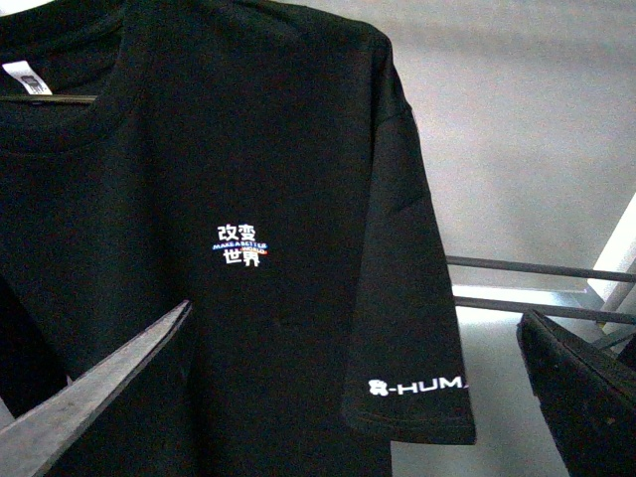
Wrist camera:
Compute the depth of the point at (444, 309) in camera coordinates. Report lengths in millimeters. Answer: 268 millimeters
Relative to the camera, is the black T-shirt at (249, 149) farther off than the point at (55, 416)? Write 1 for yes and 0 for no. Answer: 1
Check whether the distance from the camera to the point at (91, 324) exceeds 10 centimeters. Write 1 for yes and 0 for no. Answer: 1
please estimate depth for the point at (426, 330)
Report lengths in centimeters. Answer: 26.8 centimeters
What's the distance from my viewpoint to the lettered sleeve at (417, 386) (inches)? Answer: 10.4 inches
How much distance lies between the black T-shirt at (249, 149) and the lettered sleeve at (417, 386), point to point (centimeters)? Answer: 19.9 centimeters
